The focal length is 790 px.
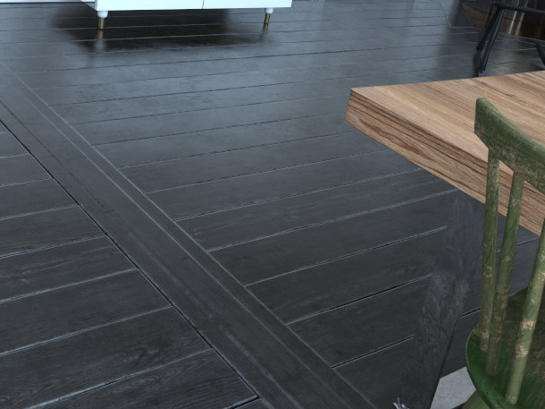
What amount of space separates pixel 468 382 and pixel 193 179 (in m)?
1.09

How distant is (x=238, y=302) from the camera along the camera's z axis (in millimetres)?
1971

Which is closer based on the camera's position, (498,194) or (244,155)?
(498,194)

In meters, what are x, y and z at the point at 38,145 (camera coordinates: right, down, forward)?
(-0.76, -0.19, 2.53)

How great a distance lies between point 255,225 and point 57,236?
1.89 ft

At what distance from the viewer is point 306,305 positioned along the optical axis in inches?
79.7

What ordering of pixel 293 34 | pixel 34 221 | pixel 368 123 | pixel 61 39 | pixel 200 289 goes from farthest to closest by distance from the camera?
1. pixel 293 34
2. pixel 61 39
3. pixel 34 221
4. pixel 200 289
5. pixel 368 123

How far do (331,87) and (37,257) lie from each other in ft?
6.37

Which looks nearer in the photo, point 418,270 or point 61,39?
point 418,270

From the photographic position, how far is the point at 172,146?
2717 millimetres

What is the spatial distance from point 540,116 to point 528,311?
485 mm

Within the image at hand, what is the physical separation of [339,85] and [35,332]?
87.8 inches

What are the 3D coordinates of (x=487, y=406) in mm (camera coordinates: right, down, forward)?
(325, 304, 1237)

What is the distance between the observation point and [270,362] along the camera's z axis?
1.79m

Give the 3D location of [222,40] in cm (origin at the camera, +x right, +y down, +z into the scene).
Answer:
(-26, -83, 394)

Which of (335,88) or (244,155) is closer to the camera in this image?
(244,155)

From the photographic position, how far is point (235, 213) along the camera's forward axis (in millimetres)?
2376

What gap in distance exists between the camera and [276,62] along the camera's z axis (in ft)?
12.4

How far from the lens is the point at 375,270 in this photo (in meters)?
2.24

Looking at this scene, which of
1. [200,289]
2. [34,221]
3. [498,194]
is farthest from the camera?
[34,221]

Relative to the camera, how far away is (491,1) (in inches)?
225

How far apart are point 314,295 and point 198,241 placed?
1.19 ft

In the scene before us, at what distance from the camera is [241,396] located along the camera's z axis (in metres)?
1.69
